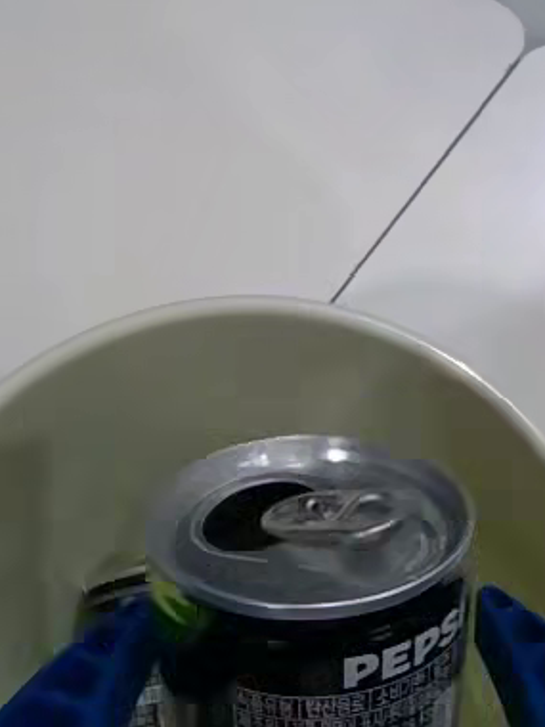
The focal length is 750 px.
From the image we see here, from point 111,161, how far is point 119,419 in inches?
12.98

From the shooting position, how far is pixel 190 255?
506mm

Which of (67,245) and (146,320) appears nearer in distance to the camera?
(146,320)

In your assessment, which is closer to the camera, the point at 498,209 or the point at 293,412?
the point at 293,412

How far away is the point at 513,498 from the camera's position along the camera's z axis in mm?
225

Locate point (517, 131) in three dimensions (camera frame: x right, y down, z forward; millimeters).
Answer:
(179, -169, 544)

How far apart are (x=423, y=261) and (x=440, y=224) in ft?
0.105

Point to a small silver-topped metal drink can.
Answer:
(316, 704)

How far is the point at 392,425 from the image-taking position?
248 millimetres

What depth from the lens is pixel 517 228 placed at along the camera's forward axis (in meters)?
0.510

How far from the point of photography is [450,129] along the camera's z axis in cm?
54.6

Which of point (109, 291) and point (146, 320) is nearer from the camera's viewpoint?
point (146, 320)

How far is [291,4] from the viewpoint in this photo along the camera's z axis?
599 millimetres

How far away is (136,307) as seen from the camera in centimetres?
49.1

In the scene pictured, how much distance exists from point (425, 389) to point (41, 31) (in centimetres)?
49.6

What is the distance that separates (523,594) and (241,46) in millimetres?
479

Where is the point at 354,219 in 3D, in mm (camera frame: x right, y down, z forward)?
(57, -98, 516)

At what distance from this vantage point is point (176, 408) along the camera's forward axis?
0.263 meters
